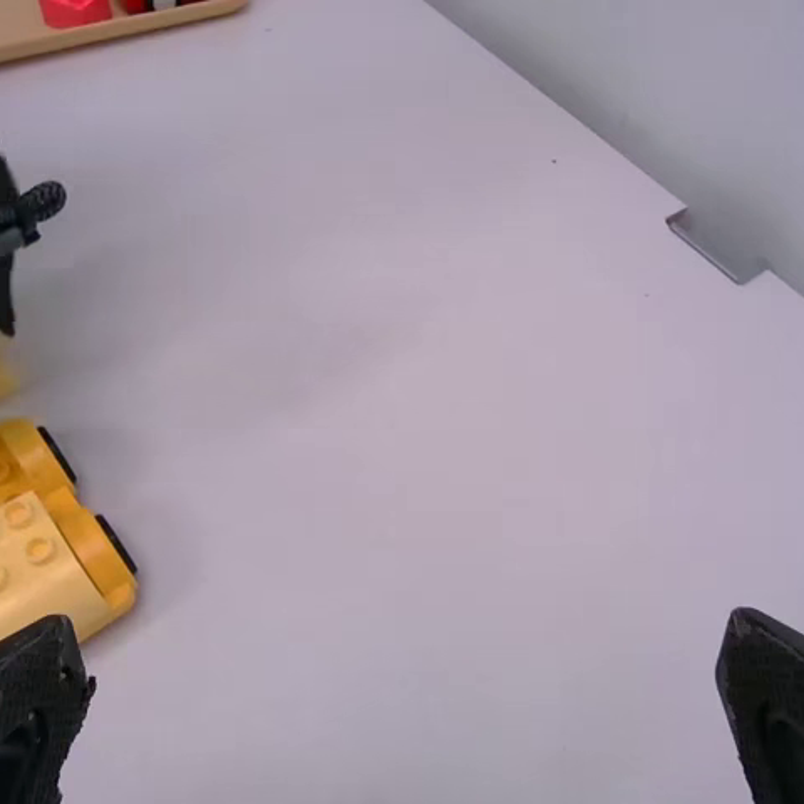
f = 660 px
Measured left/right from the fingertips, the pale yellow block at (x=14, y=561) sits 0.125m to the left.
Along where the gripper points, the separation between its tips and the pale yellow block at (x=14, y=561) is 0.097m.
